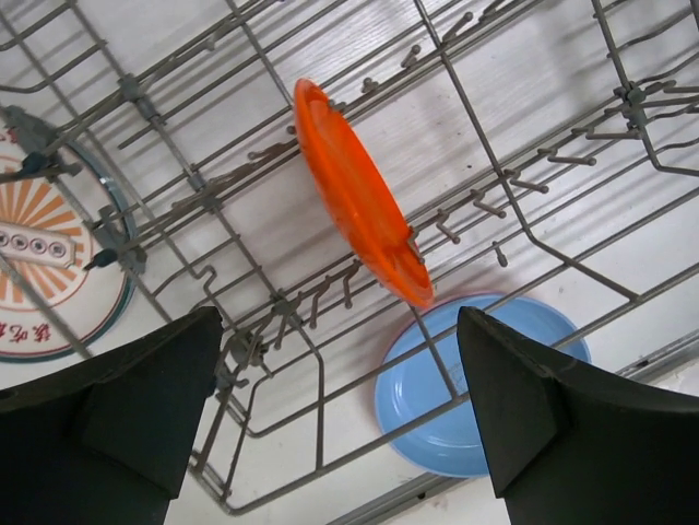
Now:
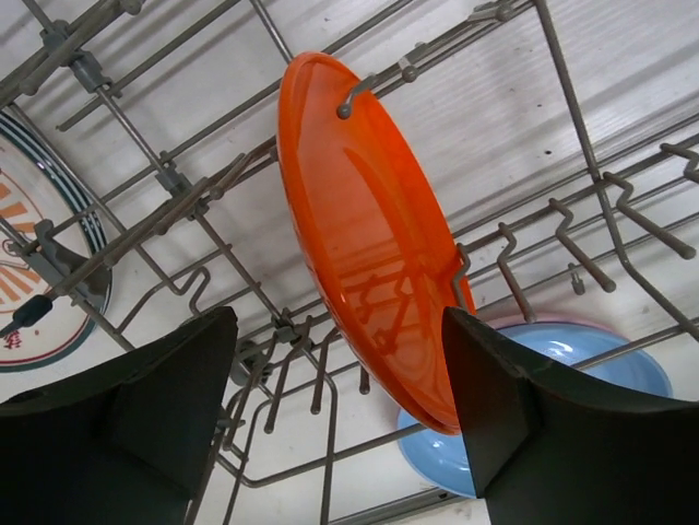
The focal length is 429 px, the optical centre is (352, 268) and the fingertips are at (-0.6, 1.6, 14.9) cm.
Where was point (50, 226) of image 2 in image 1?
[111, 210]
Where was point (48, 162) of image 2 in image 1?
[105, 175]
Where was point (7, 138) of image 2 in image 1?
[79, 157]
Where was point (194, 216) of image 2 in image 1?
[214, 209]
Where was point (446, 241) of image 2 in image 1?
[400, 224]
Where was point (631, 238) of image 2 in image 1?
[532, 219]
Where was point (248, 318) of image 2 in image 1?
[250, 298]
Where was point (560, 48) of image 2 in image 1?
[466, 94]
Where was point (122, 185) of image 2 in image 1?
[159, 189]
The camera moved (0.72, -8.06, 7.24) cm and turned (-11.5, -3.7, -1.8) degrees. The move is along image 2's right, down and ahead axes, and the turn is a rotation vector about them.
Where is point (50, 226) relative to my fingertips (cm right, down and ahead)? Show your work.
Match in image 1: (111, 210)
Lens distortion: small
Corrected for the turn = (111, 210) rotated by (11.5, 3.7, 1.8) degrees = (139, 115)
Parallax in y = 115 − 226 = -111 px
Pixels from centre = 115 − 268 = -153 px
Depth = (focal length × move down − pixels from centre × move ahead) ÷ parallax = (429 × (-8.06) − (-153) × 7.24) ÷ (-111) = (-3457.74 − (-1107.72)) ÷ (-111) = -2350.02 ÷ (-111) = 21.2 cm
Right of the camera ≈ -15.1 cm
Down from the camera ≈ -2.1 cm
From the fingertips = (right, down, depth) − fingertips = (-15.1, -2.1, 21.2) − (-0.6, 1.6, 14.9) = (-14.5, -3.7, 6.3) cm
Between the fingers? no
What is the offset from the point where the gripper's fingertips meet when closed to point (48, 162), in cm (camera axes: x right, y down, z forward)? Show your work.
Match in image 1: (105, 175)
Lens distortion: small
Corrected for the turn = (105, 175) rotated by (11.5, 3.7, 1.8) degrees = (130, 77)
Parallax in y = 77 − 162 = -85 px
Pixels from centre = 77 − 268 = -191 px
Depth = (focal length × move down − pixels from centre × move ahead) ÷ parallax = (429 × (-8.06) − (-191) × 7.24) ÷ (-85) = (-3457.74 − (-1382.84)) ÷ (-85) = -2074.9 ÷ (-85) = 24.4 cm
Right of the camera ≈ -17.5 cm
Down from the camera ≈ -6.2 cm
From the fingertips = (right, down, depth) − fingertips = (-17.5, -6.2, 24.4) − (-0.6, 1.6, 14.9) = (-16.9, -7.8, 9.5) cm
Between the fingers? no
